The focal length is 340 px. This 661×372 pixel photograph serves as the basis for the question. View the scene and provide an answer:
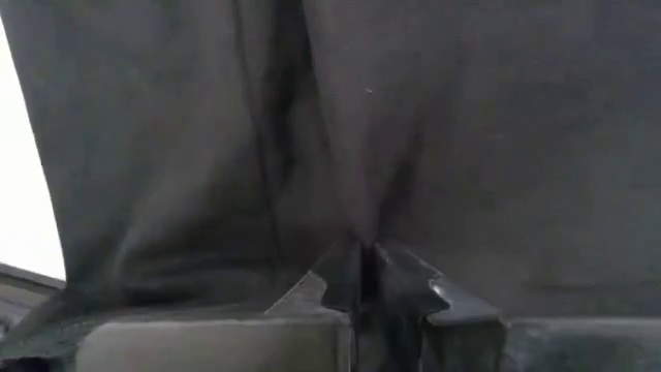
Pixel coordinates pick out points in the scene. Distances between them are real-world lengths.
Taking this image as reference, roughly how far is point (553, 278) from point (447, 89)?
0.268ft

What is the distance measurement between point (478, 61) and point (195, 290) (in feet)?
0.447

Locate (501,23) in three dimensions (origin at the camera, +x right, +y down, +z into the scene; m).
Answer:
(0.053, -0.053, 0.105)

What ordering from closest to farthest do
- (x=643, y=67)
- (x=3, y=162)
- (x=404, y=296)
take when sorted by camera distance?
1. (x=404, y=296)
2. (x=643, y=67)
3. (x=3, y=162)

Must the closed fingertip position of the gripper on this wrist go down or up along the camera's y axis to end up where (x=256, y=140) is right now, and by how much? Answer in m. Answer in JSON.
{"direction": "up", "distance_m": 0.037}

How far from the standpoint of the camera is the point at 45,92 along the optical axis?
0.403 feet

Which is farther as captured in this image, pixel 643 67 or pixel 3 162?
pixel 3 162

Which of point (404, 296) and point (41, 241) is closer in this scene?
point (404, 296)

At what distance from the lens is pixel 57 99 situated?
12.3 cm

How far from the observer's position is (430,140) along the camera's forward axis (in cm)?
11.7

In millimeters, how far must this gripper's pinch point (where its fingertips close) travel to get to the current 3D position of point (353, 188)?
22

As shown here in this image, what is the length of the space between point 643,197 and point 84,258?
21.5 centimetres

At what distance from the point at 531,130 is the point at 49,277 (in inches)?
8.51

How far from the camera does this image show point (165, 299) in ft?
0.451

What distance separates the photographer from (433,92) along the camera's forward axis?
0.368 ft

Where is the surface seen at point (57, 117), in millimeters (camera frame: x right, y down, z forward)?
(-105, -27, 125)

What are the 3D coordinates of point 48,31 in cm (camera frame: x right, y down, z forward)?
(-10.1, -5.6, 11.7)

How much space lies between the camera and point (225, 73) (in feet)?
0.377

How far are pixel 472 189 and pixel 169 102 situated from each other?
0.376 feet

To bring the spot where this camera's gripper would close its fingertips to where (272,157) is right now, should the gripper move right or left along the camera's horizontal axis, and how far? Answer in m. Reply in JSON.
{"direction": "left", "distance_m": 0.032}

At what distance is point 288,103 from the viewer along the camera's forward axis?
117 mm

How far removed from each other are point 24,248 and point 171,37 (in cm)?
12.7

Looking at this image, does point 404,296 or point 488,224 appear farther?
point 488,224

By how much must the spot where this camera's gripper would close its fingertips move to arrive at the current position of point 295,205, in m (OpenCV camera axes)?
(-0.024, -0.013, 0.016)

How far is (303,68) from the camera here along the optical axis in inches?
4.46

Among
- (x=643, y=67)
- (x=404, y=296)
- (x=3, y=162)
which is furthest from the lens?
(x=3, y=162)

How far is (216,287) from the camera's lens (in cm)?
13.6
